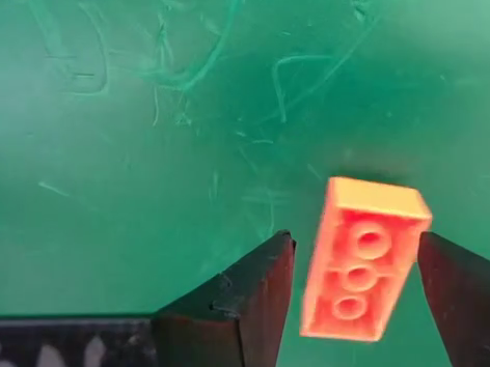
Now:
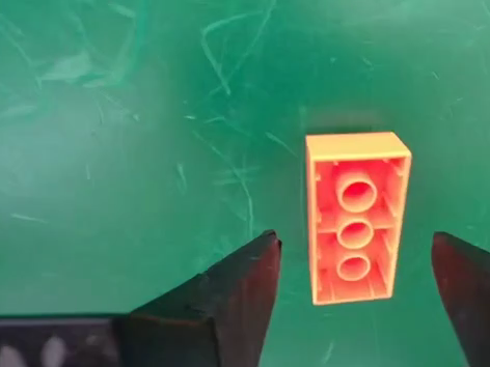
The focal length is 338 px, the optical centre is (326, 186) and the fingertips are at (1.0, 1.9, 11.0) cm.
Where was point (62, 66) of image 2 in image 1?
[136, 60]
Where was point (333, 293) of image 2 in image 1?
[324, 328]
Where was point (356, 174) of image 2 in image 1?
[374, 225]
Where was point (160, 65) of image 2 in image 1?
[228, 82]
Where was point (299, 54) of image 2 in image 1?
[359, 102]
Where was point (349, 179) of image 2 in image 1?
[366, 229]
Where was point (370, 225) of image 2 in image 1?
[374, 272]
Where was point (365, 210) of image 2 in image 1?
[374, 259]
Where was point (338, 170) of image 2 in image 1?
[358, 218]
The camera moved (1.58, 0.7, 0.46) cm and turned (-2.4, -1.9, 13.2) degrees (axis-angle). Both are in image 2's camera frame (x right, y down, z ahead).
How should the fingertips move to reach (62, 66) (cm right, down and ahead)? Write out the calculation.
Match in image 1: (136, 60)
Lens distortion: small
Without the rotation = (136, 60) rotated by (2.4, 1.9, -13.2) degrees = (123, 92)
Parallax in x = 123 − 62 = 61 px
Pixels from centre = 123 − 326 = -203 px
Depth = (focal length × move right − pixels from centre × move ahead) / parallax = (338 × 1.58 − (-203) × 0.46) / 61 = (534.04 − (-93.38)) / 61 = 627.42 / 61 = 10.3 cm
Right of the camera ≈ -8.2 cm
Down from the camera ≈ -3.7 cm
Offset = (right, down, depth) − fingertips = (-8.2, -3.7, 10.3) − (1.0, 1.9, 11.0) = (-9.2, -5.6, -0.7) cm
Between the fingers? no
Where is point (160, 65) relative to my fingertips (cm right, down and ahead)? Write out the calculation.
Match in image 1: (228, 82)
Lens distortion: small
Without the rotation = (228, 82) rotated by (2.4, 1.9, -13.2) degrees = (216, 92)
Parallax in x = 216 − 160 = 56 px
Pixels from centre = 216 − 326 = -110 px
Depth = (focal length × move right − pixels from centre × move ahead) / parallax = (338 × 1.58 − (-110) × 0.46) / 56 = (534.04 − (-50.6)) / 56 = 584.64 / 56 = 10.4 cm
Right of the camera = (x − centre x) × depth / focal length = (160 − 326) × 10.4 / 338 = -5.1 cm
Down from the camera = (y − centre y) × depth / focal length = (65 − 186) × 10.4 / 338 = -3.7 cm
Offset = (right, down, depth) − fingertips = (-5.1, -3.7, 10.4) − (1.0, 1.9, 11.0) = (-6.1, -5.6, -0.6) cm
Between the fingers? no
